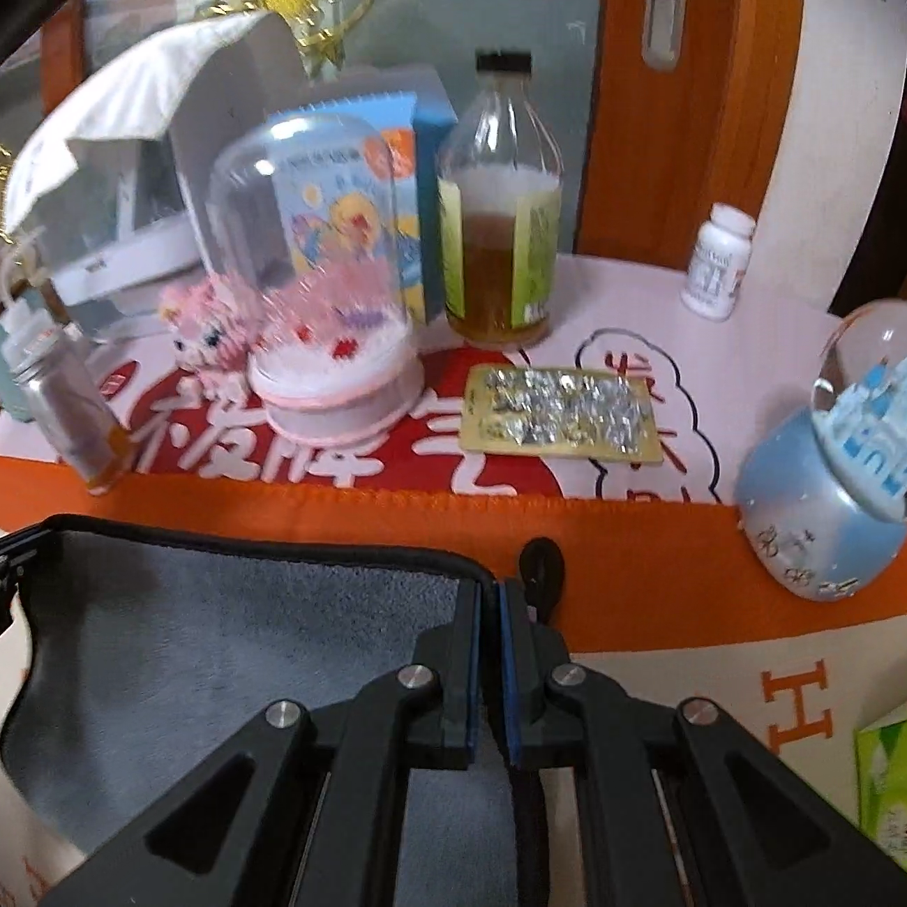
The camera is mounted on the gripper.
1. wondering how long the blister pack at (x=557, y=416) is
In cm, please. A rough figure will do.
12 cm
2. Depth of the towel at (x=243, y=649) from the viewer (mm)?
153 mm
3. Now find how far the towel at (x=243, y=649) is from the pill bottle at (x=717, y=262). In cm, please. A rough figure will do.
42 cm
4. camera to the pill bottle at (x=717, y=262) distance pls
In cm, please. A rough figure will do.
29 cm
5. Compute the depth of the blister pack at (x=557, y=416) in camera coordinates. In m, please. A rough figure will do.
0.25 m
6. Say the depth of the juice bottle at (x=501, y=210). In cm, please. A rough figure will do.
20 cm
